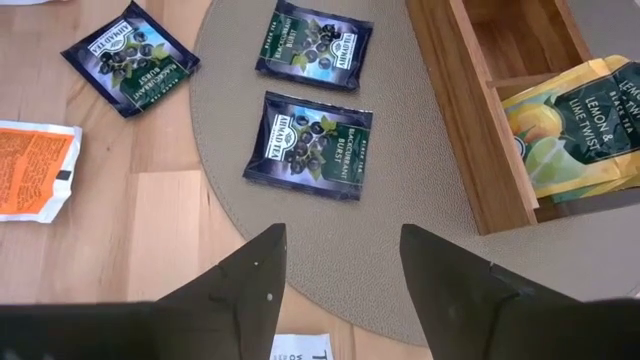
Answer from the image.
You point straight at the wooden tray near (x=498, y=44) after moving 12.7 cm to the right and 6.7 cm up.
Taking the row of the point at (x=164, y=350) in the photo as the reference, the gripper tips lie above it.
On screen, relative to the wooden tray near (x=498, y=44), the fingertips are lower.
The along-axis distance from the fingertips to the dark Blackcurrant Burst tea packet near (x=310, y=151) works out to 11.3 cm.
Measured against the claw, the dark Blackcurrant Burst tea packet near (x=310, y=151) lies left.
